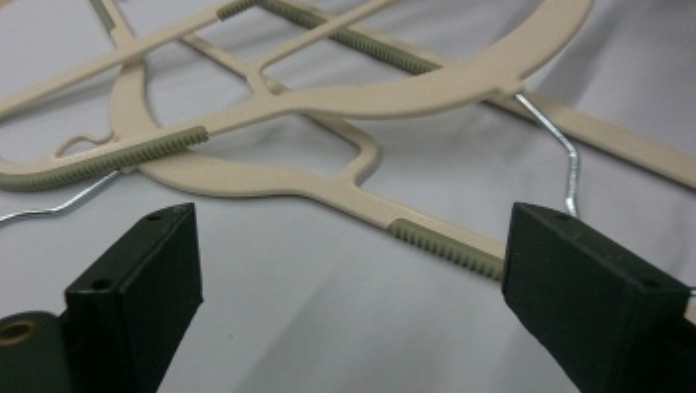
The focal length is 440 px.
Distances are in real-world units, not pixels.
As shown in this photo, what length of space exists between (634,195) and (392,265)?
88 mm

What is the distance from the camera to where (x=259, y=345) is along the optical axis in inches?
5.06

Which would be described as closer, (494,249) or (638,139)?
(494,249)

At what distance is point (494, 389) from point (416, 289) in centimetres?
3.5

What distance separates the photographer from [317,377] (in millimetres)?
122

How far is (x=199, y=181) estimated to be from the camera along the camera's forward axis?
0.168 meters

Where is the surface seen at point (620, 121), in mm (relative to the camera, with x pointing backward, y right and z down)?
(-177, 107, -30)

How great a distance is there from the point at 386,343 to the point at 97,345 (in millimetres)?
82

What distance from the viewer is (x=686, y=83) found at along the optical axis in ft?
0.618

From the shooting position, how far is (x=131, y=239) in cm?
8.1

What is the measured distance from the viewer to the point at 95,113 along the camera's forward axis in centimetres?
20.2

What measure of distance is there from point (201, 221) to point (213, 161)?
29mm

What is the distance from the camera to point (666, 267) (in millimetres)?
138

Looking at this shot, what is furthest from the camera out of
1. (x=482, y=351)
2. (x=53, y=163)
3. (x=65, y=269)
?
(x=53, y=163)

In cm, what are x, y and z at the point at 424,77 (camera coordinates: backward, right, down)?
(-17.3, 2.9, -4.7)

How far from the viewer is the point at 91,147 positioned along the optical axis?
188mm

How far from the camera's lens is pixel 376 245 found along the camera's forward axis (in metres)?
0.148

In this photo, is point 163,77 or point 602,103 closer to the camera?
point 602,103

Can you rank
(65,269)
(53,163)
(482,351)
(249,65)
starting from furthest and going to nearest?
(249,65) → (53,163) → (65,269) → (482,351)

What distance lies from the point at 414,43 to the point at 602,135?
9.5 cm

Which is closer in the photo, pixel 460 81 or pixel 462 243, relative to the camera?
pixel 462 243

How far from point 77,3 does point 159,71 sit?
117mm

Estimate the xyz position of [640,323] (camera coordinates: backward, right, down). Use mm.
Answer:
(-67, 43, 19)
